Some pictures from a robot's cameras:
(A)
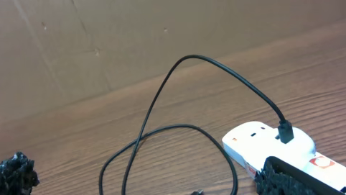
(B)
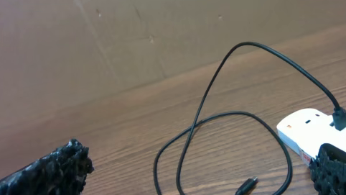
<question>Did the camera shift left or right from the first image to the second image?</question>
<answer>left</answer>
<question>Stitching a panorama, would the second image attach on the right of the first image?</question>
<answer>no</answer>
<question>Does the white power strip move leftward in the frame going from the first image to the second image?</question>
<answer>no</answer>
